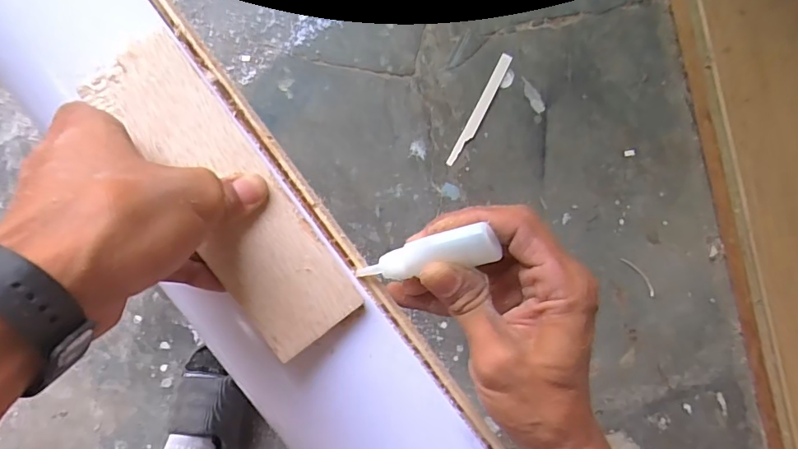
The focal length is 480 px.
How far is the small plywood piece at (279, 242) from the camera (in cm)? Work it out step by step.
Edges: (117, 53), (327, 332)
Actual size ≈ 18.7 cm
Size in pixels = √((327 − 117)² + (332 − 53)²) = 349 px
Distance = focal length × actual size ÷ size in pixels = 480 × 18.7 ÷ 349 = 25.7 cm
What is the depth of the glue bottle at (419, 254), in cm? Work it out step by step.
Edges: (355, 273), (498, 239)
Actual size ≈ 7.8 cm
Size in pixels = √((498 − 355)² + (273 − 239)²) = 147 px
Distance = focal length × actual size ÷ size in pixels = 480 × 7.8 ÷ 147 = 25.5 cm
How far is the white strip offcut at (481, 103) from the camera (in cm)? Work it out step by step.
Edges: (509, 55), (451, 165)
Actual size ≈ 24.0 cm
Size in pixels = √((509 − 451)² + (165 − 55)²) = 124 px
Distance = focal length × actual size ÷ size in pixels = 480 × 24.0 ÷ 124 = 92.9 cm
